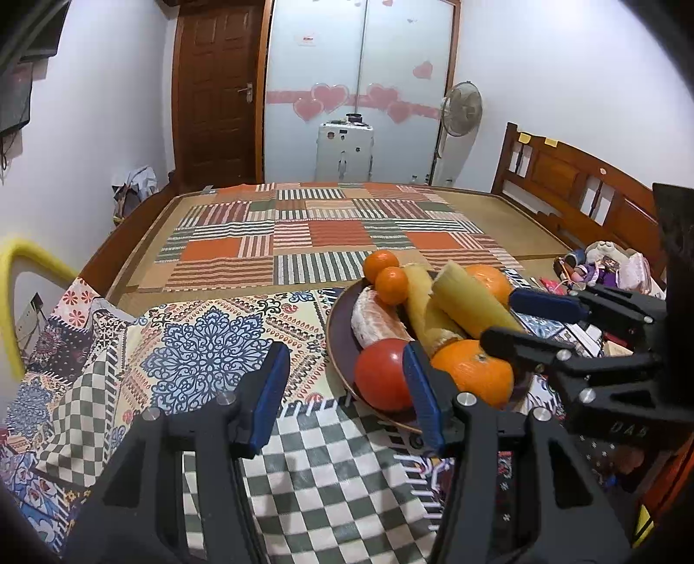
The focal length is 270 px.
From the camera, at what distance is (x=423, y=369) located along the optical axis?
0.094 metres

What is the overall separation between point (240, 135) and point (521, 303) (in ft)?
8.692

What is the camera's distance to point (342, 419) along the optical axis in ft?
0.578

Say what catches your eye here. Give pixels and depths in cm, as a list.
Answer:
- plate (336,329): 22.0 cm
- red tomato (382,375): 15.0 cm

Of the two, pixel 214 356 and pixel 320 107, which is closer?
pixel 214 356

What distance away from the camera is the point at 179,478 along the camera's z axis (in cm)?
5.2

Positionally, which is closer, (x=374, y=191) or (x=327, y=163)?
(x=374, y=191)

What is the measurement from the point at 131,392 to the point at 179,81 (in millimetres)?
2793

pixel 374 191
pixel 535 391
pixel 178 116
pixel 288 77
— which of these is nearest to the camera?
pixel 535 391

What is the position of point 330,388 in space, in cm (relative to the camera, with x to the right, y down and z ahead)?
(-1.4, 8.6, 19.9)

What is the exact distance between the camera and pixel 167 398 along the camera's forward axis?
0.165m

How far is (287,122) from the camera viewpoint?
170.9 centimetres

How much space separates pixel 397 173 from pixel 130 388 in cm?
229.7

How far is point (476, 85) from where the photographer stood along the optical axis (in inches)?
57.21

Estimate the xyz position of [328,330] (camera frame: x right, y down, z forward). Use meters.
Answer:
(-0.015, 0.041, 0.216)

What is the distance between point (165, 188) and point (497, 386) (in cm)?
125.7

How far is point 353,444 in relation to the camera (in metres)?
0.160

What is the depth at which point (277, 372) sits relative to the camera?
0.096 m
